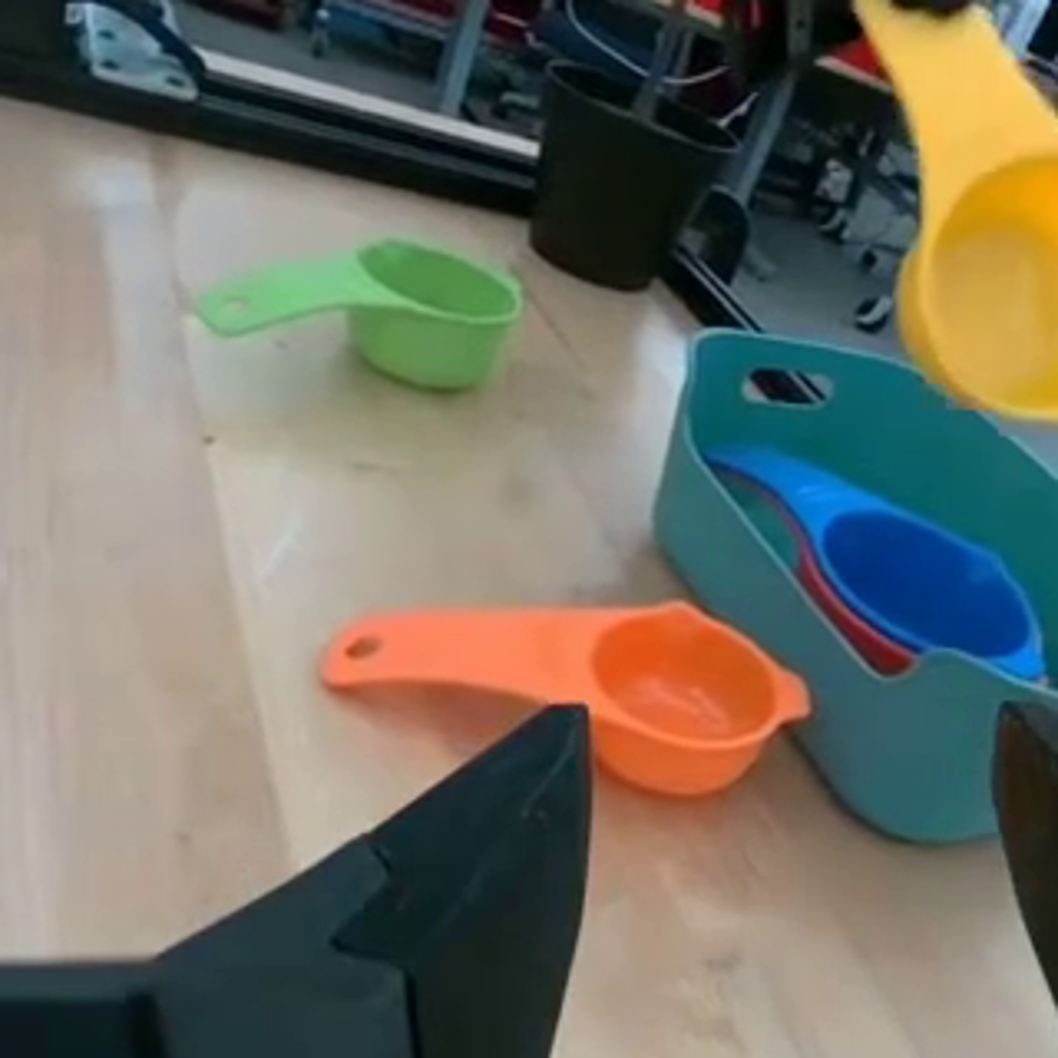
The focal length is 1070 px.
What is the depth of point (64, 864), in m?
0.225
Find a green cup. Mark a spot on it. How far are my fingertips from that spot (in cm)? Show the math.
Where the fingertips would meet: pixel (788, 746), depth ≈ 10.9 cm
Green cup: pixel (405, 305), depth ≈ 41.7 cm
Ahead = object depth − fingertip depth = 41.7 − 10.9 = 30.8 cm
Right of the fingertips ≈ -12.0 cm
Down from the fingertips ≈ -12.0 cm
Distance = √(ahead² + right² + down²) = √(30.8² + (-12.0)² + (-12.0)²) = 35.2 cm
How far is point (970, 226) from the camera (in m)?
0.314
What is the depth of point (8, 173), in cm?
46.3
